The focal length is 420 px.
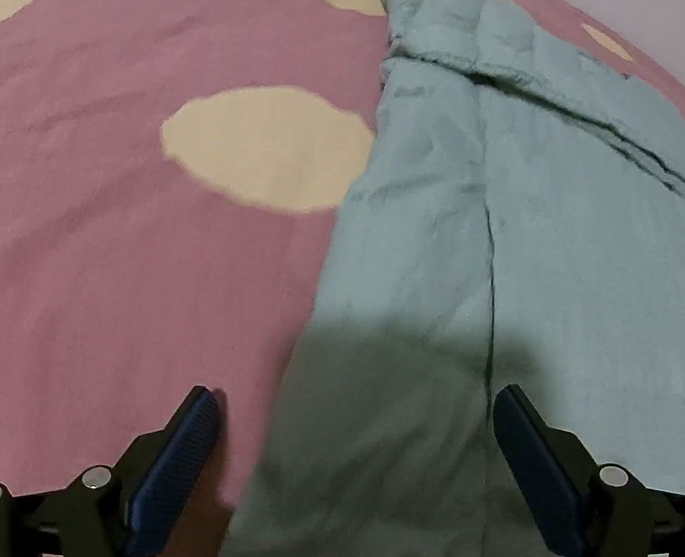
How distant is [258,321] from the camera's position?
0.14 m

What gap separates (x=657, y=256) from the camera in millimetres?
206

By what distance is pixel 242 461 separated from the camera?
110 mm

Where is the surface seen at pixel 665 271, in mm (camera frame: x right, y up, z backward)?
(202, 6, -201)

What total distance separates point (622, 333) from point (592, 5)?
2.630 ft

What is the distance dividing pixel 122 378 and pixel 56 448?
33mm

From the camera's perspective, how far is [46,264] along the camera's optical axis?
0.13 m

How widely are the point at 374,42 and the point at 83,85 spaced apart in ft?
0.66

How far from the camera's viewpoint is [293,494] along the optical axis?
0.322 feet

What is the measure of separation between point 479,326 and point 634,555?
10.1cm

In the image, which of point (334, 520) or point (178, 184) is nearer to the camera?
point (334, 520)

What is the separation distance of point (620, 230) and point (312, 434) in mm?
210

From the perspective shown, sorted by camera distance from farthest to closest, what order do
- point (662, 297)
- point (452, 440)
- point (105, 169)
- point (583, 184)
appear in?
1. point (583, 184)
2. point (662, 297)
3. point (105, 169)
4. point (452, 440)

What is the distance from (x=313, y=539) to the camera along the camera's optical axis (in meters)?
0.09

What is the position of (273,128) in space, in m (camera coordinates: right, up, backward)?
(-0.034, 0.073, -0.191)

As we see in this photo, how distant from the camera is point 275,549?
0.09 metres

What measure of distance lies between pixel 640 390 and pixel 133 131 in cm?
26.3

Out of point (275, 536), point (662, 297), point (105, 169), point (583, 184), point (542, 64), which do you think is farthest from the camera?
point (542, 64)

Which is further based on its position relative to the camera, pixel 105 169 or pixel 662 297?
pixel 662 297

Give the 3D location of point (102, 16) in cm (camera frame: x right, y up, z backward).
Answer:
(-18.3, 19.9, -22.6)

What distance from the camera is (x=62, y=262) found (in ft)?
0.42

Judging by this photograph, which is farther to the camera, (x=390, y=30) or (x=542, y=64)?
(x=542, y=64)

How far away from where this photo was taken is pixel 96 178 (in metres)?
0.15
